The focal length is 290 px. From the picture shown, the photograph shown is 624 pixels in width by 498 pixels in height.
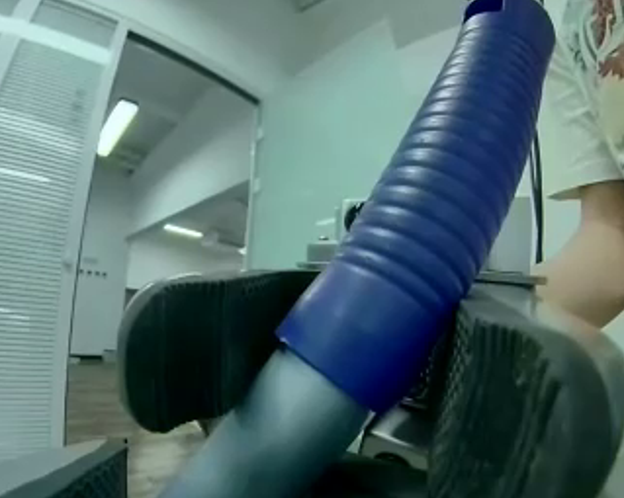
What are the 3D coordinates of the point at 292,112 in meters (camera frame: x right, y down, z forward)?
(-0.072, -0.742, 1.600)

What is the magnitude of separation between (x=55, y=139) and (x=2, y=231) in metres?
0.430

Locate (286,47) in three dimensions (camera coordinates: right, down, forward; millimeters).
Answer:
(-90, -1541, 2138)

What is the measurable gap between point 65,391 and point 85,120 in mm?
1145

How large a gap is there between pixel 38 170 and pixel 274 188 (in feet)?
3.728

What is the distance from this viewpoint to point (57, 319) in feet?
2.550

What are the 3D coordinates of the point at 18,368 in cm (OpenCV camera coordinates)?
(-99.6, 41.4, 62.7)

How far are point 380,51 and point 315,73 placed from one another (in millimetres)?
383

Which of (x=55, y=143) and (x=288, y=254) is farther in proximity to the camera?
(x=288, y=254)

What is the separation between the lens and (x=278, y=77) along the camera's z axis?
1.985 meters

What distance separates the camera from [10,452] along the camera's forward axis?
52.7cm

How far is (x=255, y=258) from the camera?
1.600 meters

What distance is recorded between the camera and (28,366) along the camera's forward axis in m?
0.658

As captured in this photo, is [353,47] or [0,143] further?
[353,47]

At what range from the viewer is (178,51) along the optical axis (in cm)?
135.1

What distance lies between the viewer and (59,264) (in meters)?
0.811

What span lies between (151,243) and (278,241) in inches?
141.14

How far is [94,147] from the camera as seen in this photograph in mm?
963

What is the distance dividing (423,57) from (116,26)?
136.6 cm

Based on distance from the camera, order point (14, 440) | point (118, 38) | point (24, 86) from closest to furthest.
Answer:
point (14, 440) < point (24, 86) < point (118, 38)

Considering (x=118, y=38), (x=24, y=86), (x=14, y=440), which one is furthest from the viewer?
(x=118, y=38)

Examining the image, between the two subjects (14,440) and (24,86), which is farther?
(24,86)

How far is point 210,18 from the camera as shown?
1.558 meters
